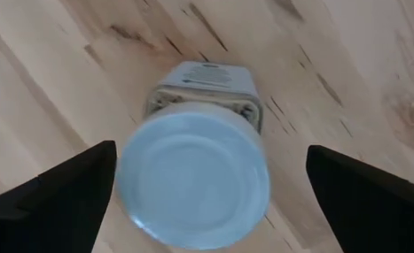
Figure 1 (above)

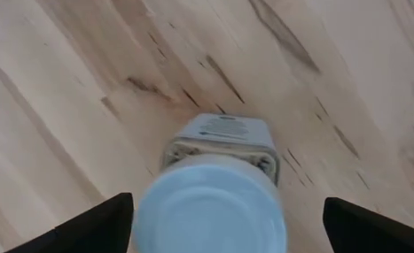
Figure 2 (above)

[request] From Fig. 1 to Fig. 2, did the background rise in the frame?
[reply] No.
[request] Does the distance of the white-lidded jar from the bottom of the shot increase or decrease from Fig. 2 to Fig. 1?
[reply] Increase.
